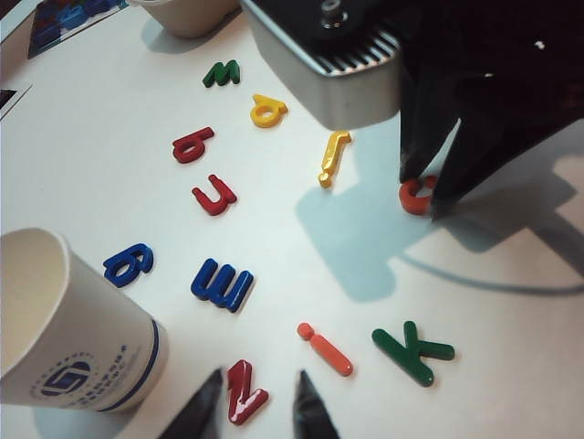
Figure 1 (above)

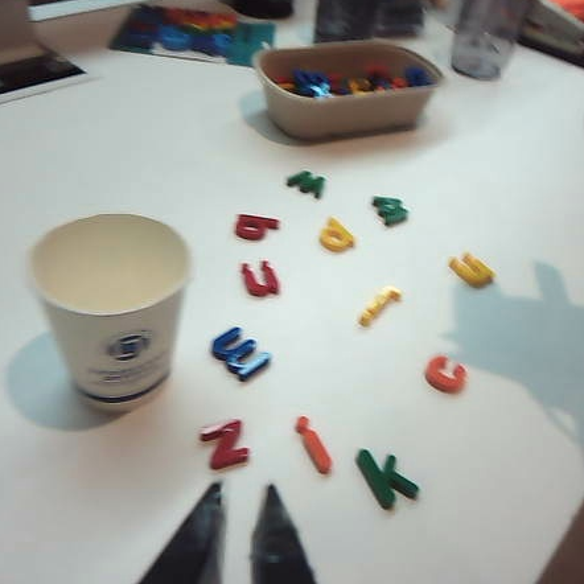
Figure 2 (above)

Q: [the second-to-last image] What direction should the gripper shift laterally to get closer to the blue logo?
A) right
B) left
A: B) left
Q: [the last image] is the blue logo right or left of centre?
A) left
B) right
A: A) left
